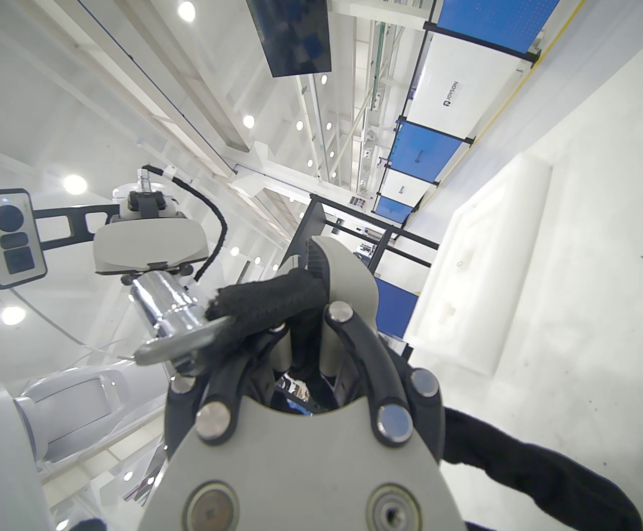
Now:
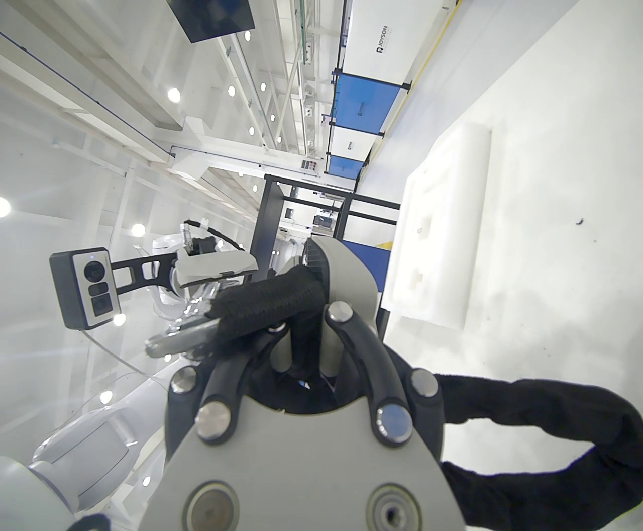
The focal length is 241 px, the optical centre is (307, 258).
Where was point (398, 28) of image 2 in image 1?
[468, 85]
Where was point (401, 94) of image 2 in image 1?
[462, 148]
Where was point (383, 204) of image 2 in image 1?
[425, 243]
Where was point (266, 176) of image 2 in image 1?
[312, 196]
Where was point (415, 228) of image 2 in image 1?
[455, 261]
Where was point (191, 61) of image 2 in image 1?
[270, 94]
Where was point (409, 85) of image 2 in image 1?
[472, 140]
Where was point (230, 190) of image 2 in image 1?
[278, 212]
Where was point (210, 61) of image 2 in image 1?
[287, 96]
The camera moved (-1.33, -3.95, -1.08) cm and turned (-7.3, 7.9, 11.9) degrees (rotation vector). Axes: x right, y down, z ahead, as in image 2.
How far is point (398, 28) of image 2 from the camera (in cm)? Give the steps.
In image 1: (468, 85)
Lens distortion: too large to triangulate
Depth ~ 261.4 cm
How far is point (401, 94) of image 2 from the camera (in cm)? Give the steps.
In image 1: (462, 148)
Lens distortion: too large to triangulate
Depth ~ 350.9 cm
